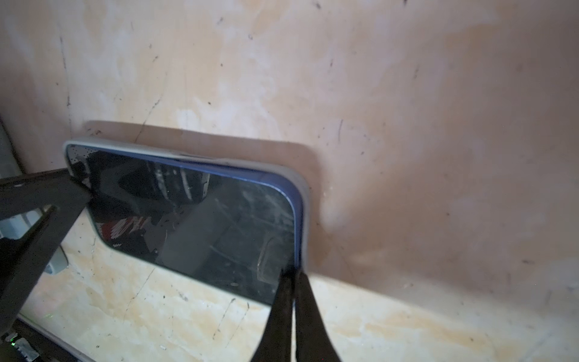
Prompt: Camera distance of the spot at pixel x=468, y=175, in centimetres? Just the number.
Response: 6.7

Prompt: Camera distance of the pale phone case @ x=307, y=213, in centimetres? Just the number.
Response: 8.8

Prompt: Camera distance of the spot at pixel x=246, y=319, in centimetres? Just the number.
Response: 13.2

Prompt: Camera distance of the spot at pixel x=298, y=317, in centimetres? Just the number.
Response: 6.9

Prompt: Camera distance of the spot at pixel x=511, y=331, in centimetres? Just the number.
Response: 8.0

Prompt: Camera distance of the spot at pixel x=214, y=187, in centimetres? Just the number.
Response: 8.9

